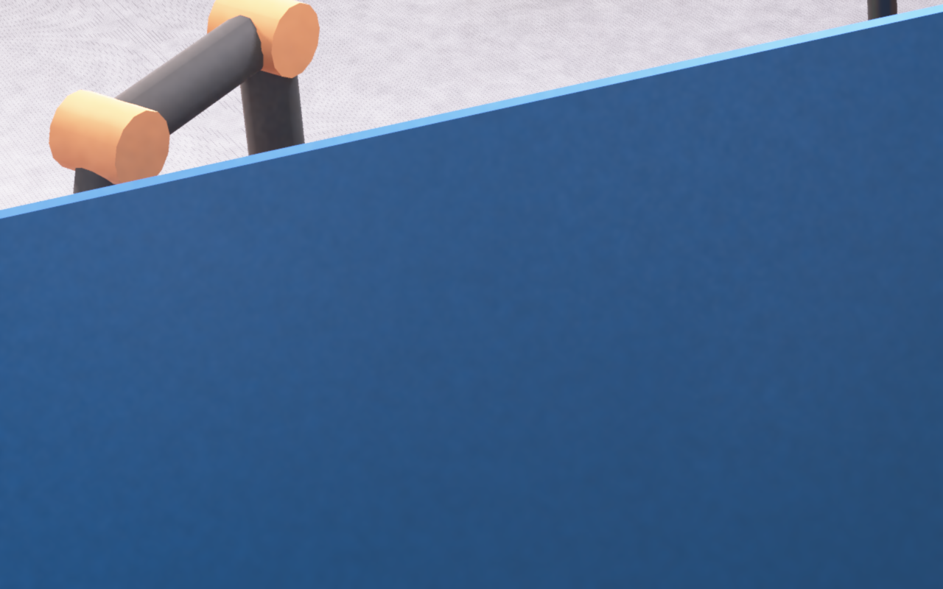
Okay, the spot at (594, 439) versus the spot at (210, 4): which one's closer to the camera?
spot at (594, 439)
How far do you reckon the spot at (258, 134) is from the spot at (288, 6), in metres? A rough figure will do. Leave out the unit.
0.2
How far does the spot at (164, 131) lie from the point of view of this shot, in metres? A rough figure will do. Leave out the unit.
3.1
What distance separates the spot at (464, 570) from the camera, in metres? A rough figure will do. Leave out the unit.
3.2
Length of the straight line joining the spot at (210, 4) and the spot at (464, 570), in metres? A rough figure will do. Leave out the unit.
3.5
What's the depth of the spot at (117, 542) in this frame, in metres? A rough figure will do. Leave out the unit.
3.0
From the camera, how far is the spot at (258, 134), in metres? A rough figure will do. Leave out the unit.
3.3
